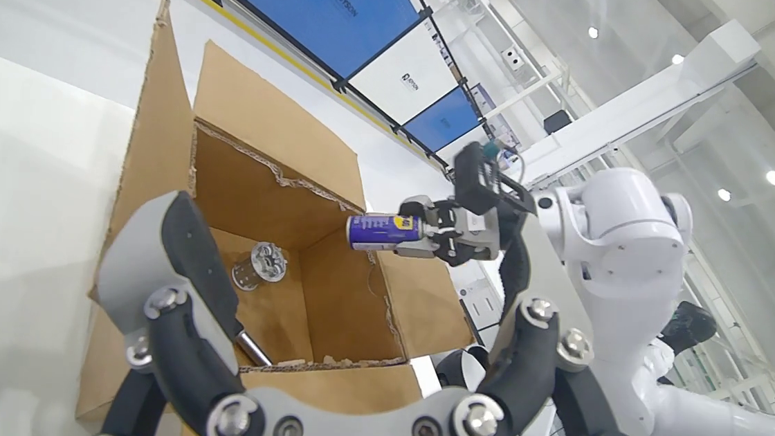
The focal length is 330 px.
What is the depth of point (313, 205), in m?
0.493
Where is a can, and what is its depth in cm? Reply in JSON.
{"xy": [367, 231], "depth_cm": 41.7}
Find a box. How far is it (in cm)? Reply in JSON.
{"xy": [340, 328], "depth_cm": 49.2}
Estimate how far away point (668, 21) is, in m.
5.785
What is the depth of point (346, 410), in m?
0.290
